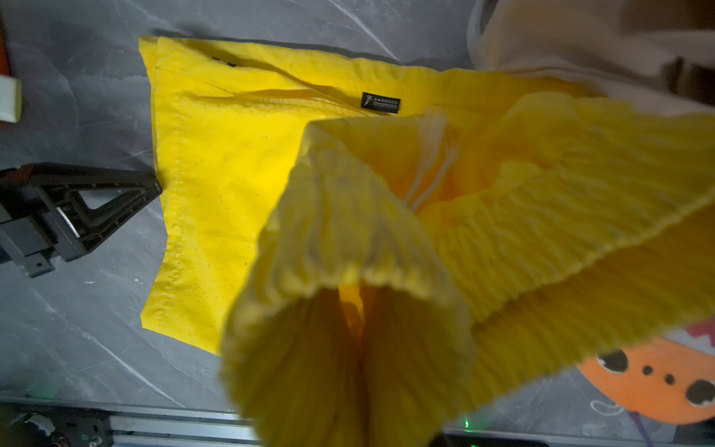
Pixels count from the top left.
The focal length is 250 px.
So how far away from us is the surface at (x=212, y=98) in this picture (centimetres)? 25.0 centimetres
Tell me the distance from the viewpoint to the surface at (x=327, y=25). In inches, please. 9.6 inches
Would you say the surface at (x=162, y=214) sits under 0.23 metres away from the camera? No
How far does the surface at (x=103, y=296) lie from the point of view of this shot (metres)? 0.320 metres
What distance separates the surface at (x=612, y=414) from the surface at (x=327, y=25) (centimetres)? 54.5 centimetres
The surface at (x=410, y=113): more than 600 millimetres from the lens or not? No
